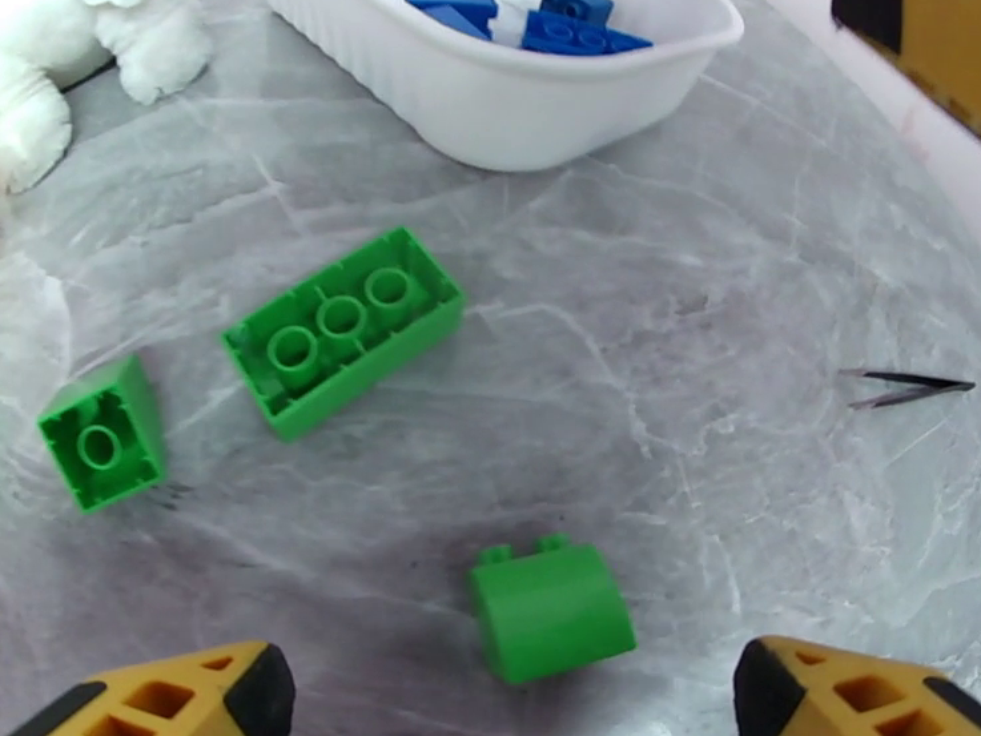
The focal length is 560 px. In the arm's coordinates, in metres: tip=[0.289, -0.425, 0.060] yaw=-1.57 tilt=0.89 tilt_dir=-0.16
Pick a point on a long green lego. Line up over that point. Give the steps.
Long green lego: pixel (341, 333)
Going straight down, the gripper lands at: (505, 663)
Gap right in the image: about -0.044 m
Gap up in the image: about 0.081 m
Image right, in the arm's axes = (cos(yaw), sin(yaw)) = (cos(-1.57), sin(-1.57)) = (0.001, -1.000)
Image up, in the arm's axes = (-sin(yaw), cos(yaw)) = (1.000, 0.001)
Move = gap right * image right + gap up * image up = -0.044 * (0.001, -1.000) + 0.081 * (1.000, 0.001) = (0.081, 0.044) m
New position = tip + move = (0.289, -0.425) + (0.081, 0.044) = (0.370, -0.381) m
Length of the move = sqrt(0.081^2 + 0.044^2) = 0.092 m
Lined up before the move (within 0.02 m)? 0.092 >= 0.02, so no
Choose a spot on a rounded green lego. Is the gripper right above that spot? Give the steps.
Rounded green lego: pixel (551, 611)
Going straight down, the gripper lands at: (505, 663)
Gap right in the image: about 0.011 m
Gap up in the image: about 0.012 m
Image right, in the arm's axes = (cos(yaw), sin(yaw)) = (cos(-1.57), sin(-1.57)) = (0.001, -1.000)
Image up, in the arm's axes = (-sin(yaw), cos(yaw)) = (1.000, 0.001)
Move = gap right * image right + gap up * image up = 0.011 * (0.001, -1.000) + 0.012 * (1.000, 0.001) = (0.012, -0.011) m
New position = tip + move = (0.289, -0.425) + (0.012, -0.011) = (0.301, -0.436) m
Length of the move = sqrt(0.012^2 + (-0.011)^2) = 0.016 m
Lined up (within 0.02 m)? 0.016 < 0.02, so yes
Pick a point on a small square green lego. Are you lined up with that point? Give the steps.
Small square green lego: pixel (103, 433)
Going straight down, the gripper lands at: (505, 663)
Gap right in the image: about -0.112 m
Gap up in the image: about 0.047 m
Image right, in the arm's axes = (cos(yaw), sin(yaw)) = (cos(-1.57), sin(-1.57)) = (0.001, -1.000)
Image up, in the arm's axes = (-sin(yaw), cos(yaw)) = (1.000, 0.001)
Move = gap right * image right + gap up * image up = -0.112 * (0.001, -1.000) + 0.047 * (1.000, 0.001) = (0.047, 0.112) m
New position = tip + move = (0.289, -0.425) + (0.047, 0.112) = (0.336, -0.313) m
Length of the move = sqrt(0.047^2 + 0.112^2) = 0.121 m
Lined up (within 0.02 m)? 0.121 >= 0.02, so no
